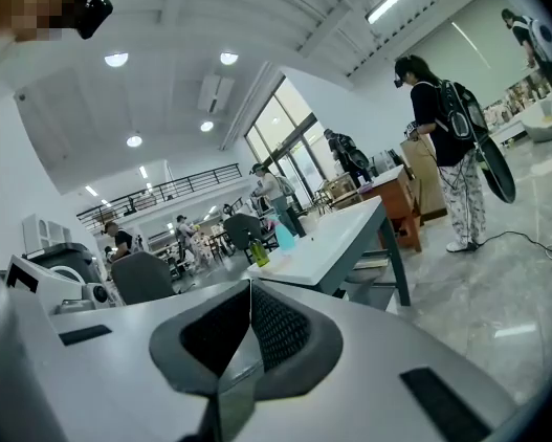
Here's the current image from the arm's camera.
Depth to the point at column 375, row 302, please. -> 90.8 centimeters
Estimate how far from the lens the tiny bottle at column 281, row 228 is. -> 79.3 centimeters
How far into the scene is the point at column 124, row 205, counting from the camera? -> 464.1 centimeters
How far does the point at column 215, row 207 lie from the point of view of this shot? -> 712.3 centimeters
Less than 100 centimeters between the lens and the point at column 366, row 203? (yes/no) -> yes
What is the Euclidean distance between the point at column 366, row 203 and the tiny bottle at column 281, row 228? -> 50.5 centimeters
